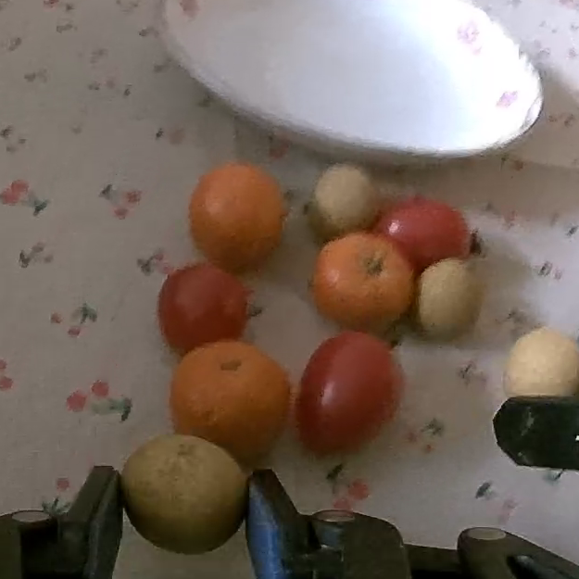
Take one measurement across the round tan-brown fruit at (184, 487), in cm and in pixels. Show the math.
Physical span: about 2.6 cm
Edges: (164, 549), (201, 438)
Span in pixels = sqrt((201 - 164)^2 + (549 - 438)^2) = 117 px
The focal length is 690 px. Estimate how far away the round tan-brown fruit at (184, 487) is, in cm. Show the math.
Depth = focal length * physical span / span in pixels = 690 * 2.6 / 117 = 15.3 cm
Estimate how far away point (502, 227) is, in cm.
27.1
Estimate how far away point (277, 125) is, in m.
0.25
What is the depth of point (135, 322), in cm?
22.6
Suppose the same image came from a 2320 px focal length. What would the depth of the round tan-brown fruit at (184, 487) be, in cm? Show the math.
Depth = focal length * physical span / span in pixels = 2320 * 2.6 / 117 = 51.6 cm
